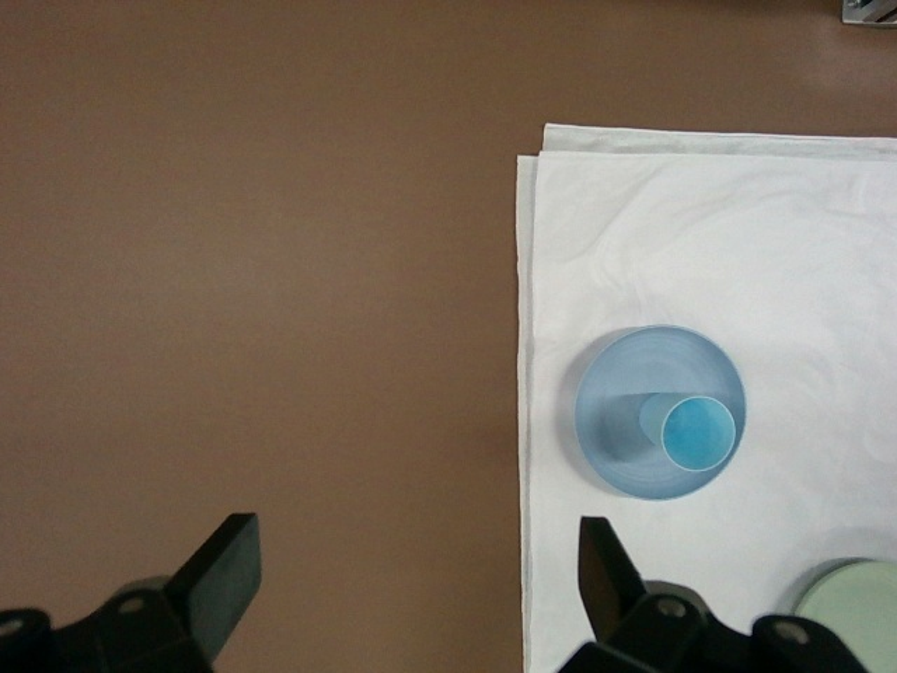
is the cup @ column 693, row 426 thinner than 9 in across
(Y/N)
Y

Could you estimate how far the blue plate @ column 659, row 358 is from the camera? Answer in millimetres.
The blue plate @ column 659, row 358 sits about 618 mm away.

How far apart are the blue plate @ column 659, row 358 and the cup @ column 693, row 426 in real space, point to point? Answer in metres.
I get 0.084 m.

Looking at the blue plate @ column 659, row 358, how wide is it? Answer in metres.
0.198 m or so.

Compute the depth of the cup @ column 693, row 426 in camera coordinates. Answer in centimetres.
About 58.7 cm from the camera.

